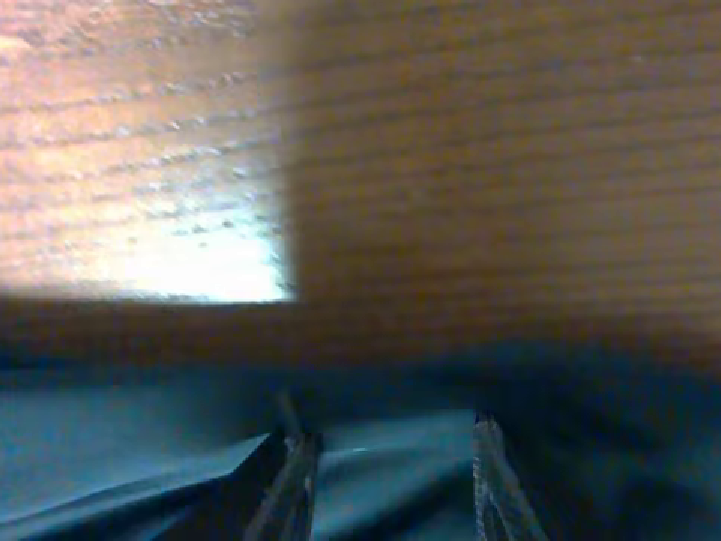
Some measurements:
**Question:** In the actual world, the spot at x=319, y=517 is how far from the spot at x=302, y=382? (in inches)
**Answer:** about 1.4 inches

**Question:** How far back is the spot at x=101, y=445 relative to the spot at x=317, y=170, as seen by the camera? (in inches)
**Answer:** about 1.0 inches

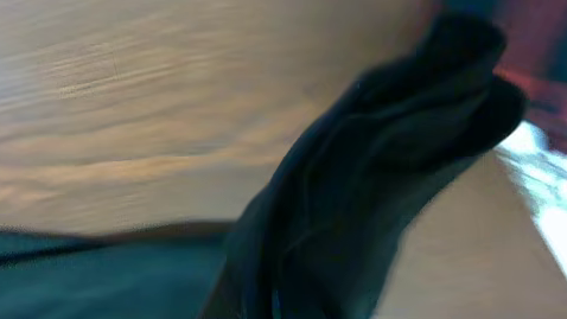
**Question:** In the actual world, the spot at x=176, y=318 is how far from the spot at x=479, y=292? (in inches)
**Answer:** about 7.5 inches

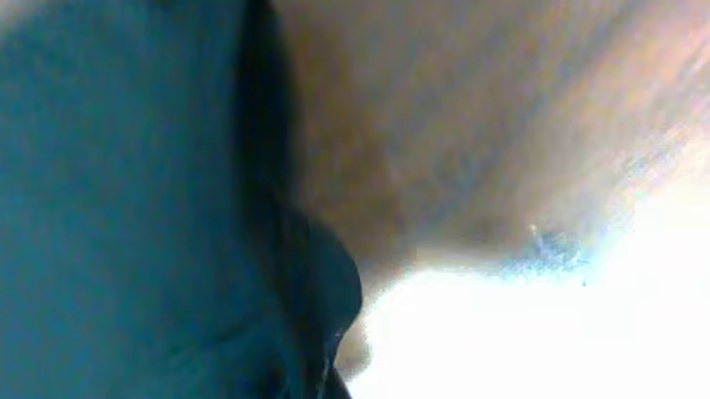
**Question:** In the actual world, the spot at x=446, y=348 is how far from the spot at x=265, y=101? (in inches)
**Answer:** about 2.7 inches

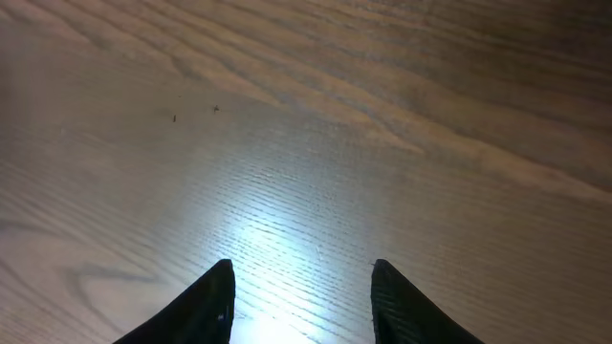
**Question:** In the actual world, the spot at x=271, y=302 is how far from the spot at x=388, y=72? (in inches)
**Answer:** about 8.1 inches

